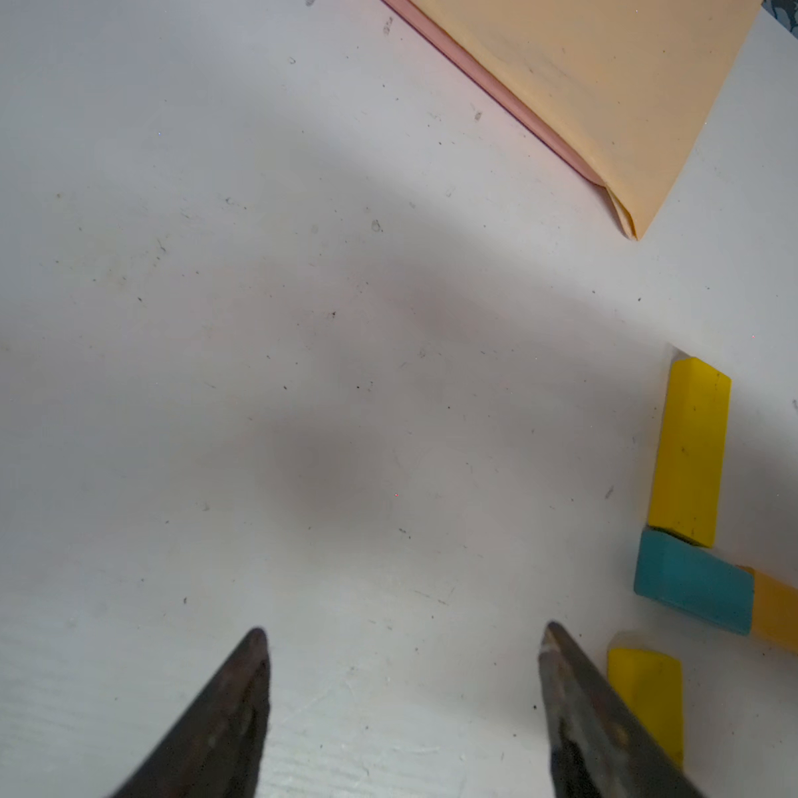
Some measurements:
In real life, the teal block at 685,577 is about 6 cm long.
